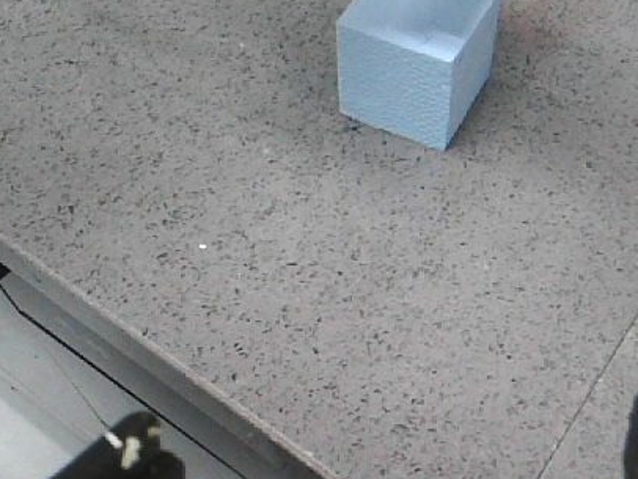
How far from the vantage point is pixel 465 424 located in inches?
11.95

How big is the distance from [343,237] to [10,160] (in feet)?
0.559

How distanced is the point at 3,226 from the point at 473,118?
234 millimetres

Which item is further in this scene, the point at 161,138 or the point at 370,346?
the point at 161,138

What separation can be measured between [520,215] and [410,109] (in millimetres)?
74

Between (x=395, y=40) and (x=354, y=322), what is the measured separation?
0.414 feet

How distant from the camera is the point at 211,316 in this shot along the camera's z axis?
34.0cm

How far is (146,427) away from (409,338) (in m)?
0.230

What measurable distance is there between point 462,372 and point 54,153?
22.9cm

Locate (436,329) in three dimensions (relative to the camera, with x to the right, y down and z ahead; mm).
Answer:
(50, 39, 330)

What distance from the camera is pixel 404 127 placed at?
1.263 feet

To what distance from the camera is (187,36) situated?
0.444 metres

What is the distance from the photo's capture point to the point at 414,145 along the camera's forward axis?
15.32 inches

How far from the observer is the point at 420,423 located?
1.002 ft

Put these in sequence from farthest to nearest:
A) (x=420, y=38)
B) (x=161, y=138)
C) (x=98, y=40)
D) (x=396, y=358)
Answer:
(x=98, y=40) → (x=161, y=138) → (x=420, y=38) → (x=396, y=358)

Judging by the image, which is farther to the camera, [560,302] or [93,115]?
[93,115]

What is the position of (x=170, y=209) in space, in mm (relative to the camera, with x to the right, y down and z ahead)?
(-70, -14, 374)

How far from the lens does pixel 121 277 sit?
354 mm

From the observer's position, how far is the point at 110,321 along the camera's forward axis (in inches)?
13.60

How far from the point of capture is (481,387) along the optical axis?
312 mm

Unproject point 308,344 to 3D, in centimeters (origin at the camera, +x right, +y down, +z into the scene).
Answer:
(-0.4, 4.5, 32.9)

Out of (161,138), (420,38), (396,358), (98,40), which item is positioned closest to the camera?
(396,358)

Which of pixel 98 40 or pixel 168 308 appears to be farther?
pixel 98 40
